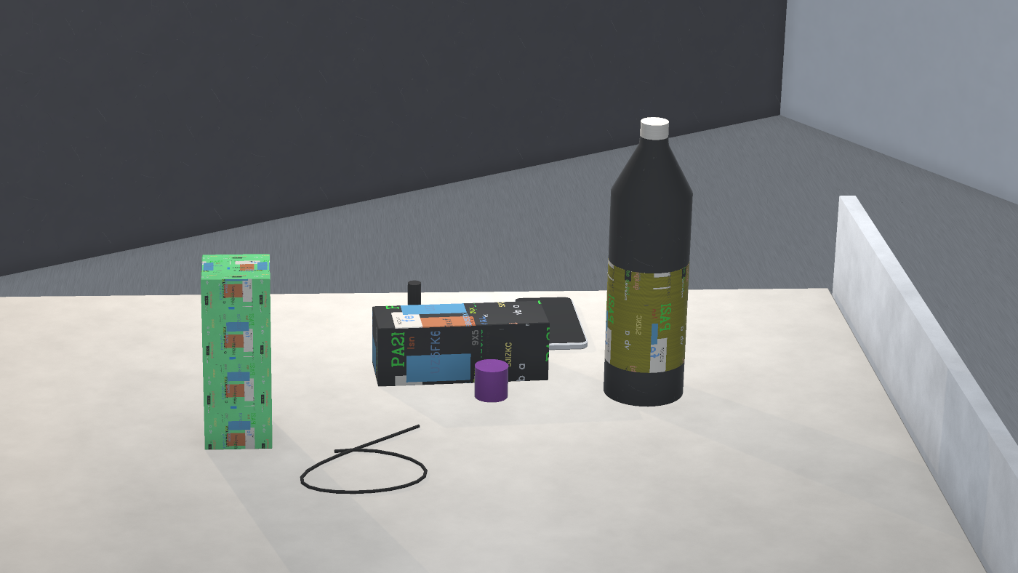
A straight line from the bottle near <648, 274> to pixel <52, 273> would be 2.79m long.
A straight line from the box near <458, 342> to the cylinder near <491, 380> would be 0.07m long.
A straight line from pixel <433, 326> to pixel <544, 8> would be 3.17m long.
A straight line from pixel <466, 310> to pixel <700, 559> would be 0.52m long.
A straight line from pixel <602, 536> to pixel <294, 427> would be 0.40m long.
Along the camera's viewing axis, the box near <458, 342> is 2.77m out.
